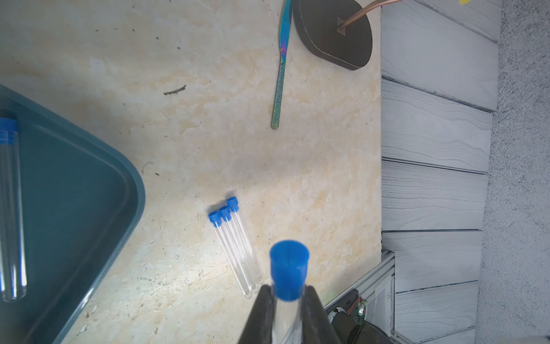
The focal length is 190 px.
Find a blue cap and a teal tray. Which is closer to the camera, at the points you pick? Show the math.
Blue cap: pixel (285, 274), depth ≈ 7.4 cm
Teal tray: pixel (83, 188), depth ≈ 20.4 cm
Depths: 7.4 < 20.4
Closer to the camera: blue cap
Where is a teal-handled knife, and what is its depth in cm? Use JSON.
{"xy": [287, 13], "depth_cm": 33.3}
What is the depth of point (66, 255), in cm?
20.1
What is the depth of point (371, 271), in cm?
58.5
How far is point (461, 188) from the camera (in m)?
0.516
